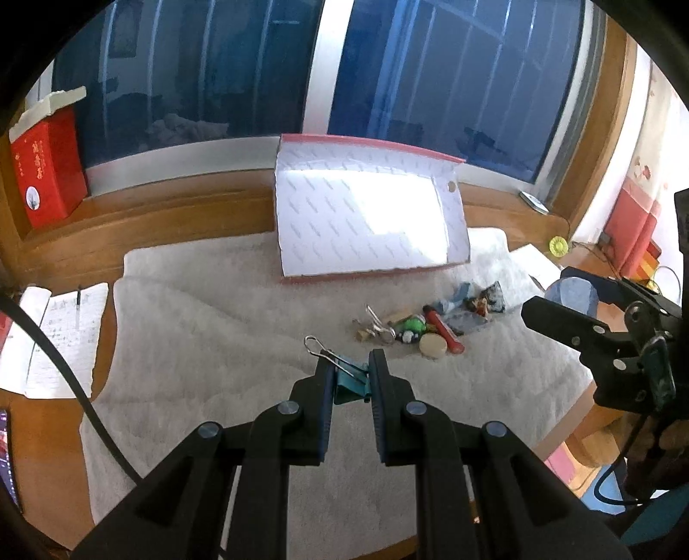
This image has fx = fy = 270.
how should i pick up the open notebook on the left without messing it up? take the pen off it first, then close it and lift it by the spine so the pages don't bend.
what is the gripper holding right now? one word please clip
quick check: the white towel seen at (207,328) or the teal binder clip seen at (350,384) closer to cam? the teal binder clip
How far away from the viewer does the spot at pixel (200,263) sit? about 32.0 cm
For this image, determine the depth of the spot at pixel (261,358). about 24.6 cm
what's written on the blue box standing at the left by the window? that box is actually red, and it has some gold-coloured writing on it that's hard to read.
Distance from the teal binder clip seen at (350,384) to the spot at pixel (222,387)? about 16.9 cm
